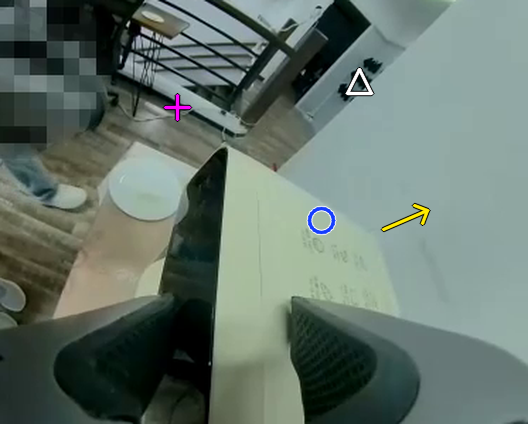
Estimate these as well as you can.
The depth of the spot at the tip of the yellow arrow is four hundred seventy-five millimetres.
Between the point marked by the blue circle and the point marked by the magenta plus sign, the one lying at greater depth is the point marked by the magenta plus sign.
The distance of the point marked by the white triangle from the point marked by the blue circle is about four thousand seven hundred twenty millimetres.
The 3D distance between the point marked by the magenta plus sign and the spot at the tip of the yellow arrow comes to two thousand one hundred fifteen millimetres.
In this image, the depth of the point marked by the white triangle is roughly three thousand six hundred seventy-nine millimetres.
